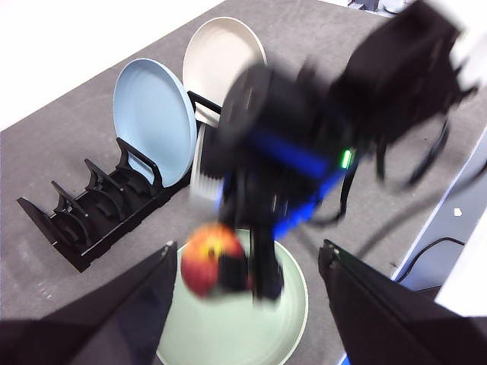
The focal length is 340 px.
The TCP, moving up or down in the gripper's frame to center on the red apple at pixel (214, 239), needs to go 5.5 cm down.
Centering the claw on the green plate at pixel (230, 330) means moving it 2.3 cm left and 25.1 cm down.
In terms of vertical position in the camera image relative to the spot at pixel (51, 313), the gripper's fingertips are further up.
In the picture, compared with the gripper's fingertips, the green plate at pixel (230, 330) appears lower.
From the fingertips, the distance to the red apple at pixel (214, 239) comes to 12.2 cm.
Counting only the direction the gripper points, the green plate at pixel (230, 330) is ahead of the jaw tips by 22.5 cm.
